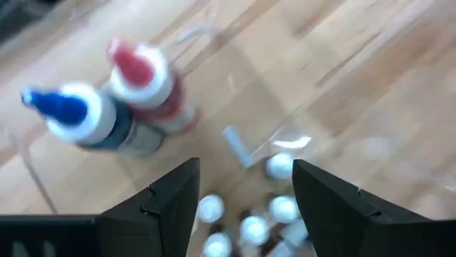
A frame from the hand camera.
**If a sheet slid horizontally across the camera's lens and covered the tiny bottle located at (89, 118) before the white cap located at (211, 206), which side did it come in from, left or right?**
left

**Cutting the photo along a vertical line between the tiny bottle located at (89, 118) and the white cap located at (211, 206), which half, right or left, would the tiny bottle located at (89, 118) end up in?**
left

